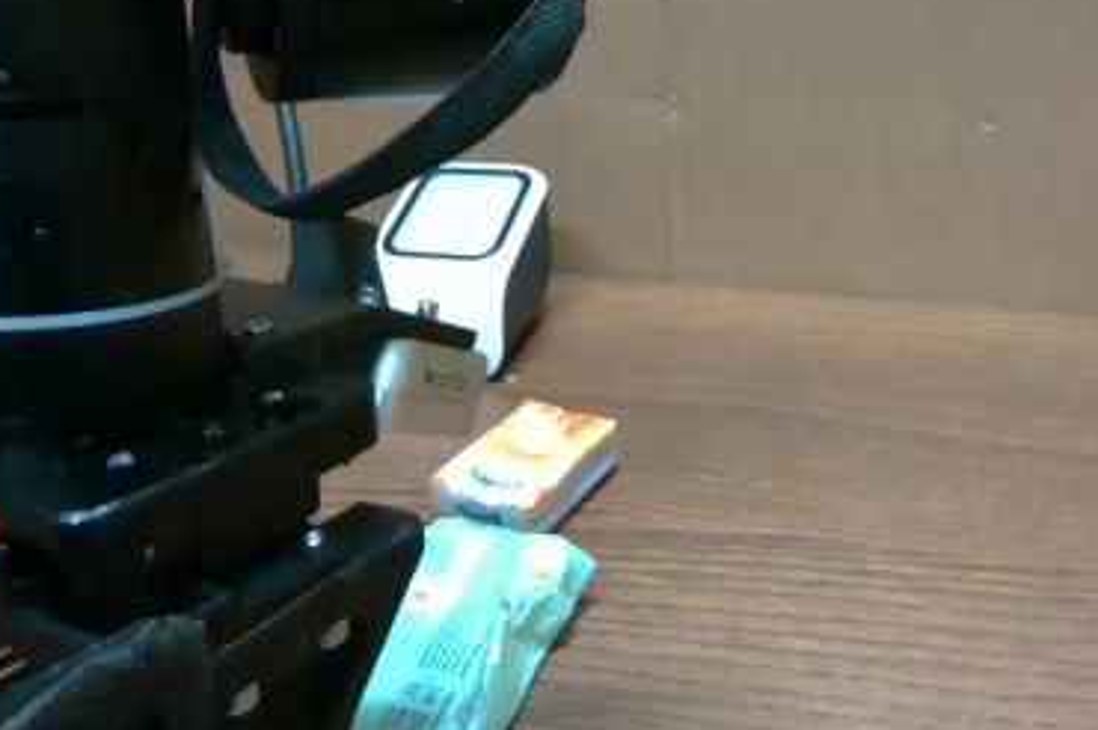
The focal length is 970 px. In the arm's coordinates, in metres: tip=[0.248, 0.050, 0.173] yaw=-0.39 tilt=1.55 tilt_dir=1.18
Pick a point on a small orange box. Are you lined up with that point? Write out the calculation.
Small orange box: pixel (523, 464)
Spot straight below the gripper: below the picture
Gap right in the picture ~ -0.066 m
Gap up in the picture ~ 0.270 m
Picture right, in the arm's axes = (cos(yaw), sin(yaw)) = (cos(-0.39), sin(-0.39)) = (0.925, -0.380)
Picture up, in the arm's axes = (-sin(yaw), cos(yaw)) = (0.380, 0.925)
Move = gap right * picture right + gap up * picture up = -0.066 * (0.925, -0.380) + 0.270 * (0.380, 0.925) = (0.042, 0.275) m
Target = tip + move = (0.248, 0.050) + (0.042, 0.275) = (0.290, 0.325) m
Length of the move = sqrt(0.042**2 + 0.275**2) = 0.278 m
Lined up (within 0.02 m)? 0.278 >= 0.02, so no
